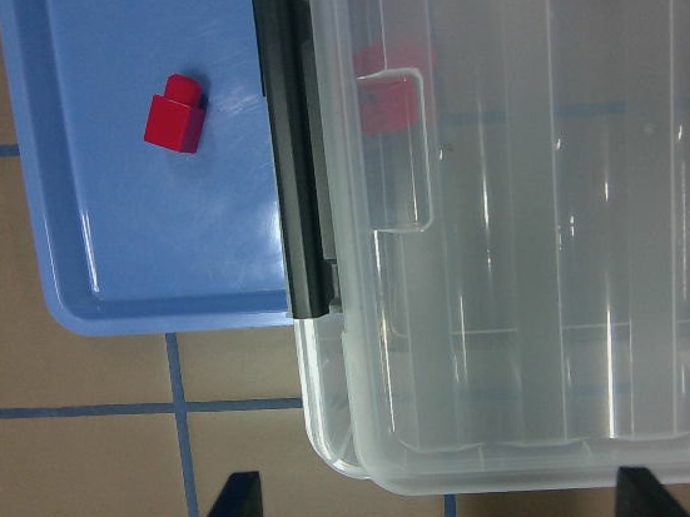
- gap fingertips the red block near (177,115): 0.383 metres.
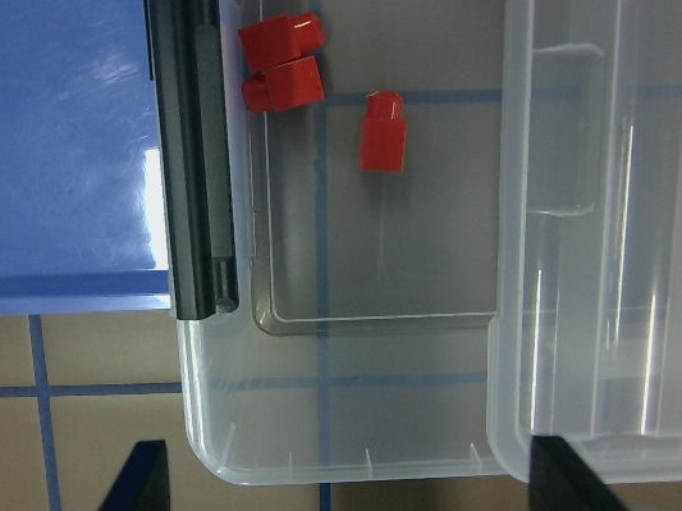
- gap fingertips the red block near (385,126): 0.305 metres.
